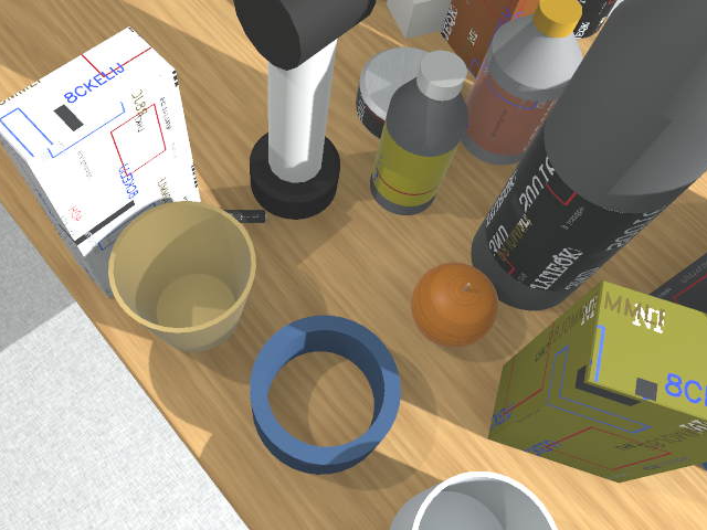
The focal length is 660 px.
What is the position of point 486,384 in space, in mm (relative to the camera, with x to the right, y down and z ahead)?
(97, 88, 485)

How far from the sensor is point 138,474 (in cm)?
101.4

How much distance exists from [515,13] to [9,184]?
1.379ft

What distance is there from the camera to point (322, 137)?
0.462 meters

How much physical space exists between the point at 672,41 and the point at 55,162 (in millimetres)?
297

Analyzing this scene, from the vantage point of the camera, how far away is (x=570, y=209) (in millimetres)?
388

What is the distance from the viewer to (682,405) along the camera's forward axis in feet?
1.055

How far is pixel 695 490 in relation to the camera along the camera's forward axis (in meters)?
0.470

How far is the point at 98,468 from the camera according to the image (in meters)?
1.011

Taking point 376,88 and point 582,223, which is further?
point 376,88

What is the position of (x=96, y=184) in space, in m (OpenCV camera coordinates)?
(-0.146, -0.046, 0.370)

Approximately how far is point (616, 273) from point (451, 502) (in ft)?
0.759

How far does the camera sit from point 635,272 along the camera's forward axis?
53.9cm

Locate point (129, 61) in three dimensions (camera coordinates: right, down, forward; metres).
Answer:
(-0.120, -0.109, 0.348)

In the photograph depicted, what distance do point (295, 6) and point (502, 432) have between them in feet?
0.969

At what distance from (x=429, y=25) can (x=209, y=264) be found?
12.31 inches

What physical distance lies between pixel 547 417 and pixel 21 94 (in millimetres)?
338

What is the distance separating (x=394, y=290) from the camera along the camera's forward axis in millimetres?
507

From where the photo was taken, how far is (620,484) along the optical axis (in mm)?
466
